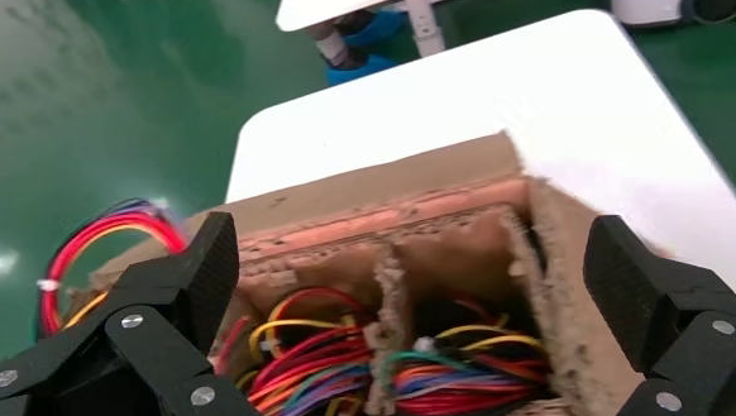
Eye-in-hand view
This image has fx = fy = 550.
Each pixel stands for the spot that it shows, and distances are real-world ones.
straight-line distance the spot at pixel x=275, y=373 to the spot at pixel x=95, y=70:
3423 millimeters
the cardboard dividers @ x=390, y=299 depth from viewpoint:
260 millimeters
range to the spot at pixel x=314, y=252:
292 millimeters
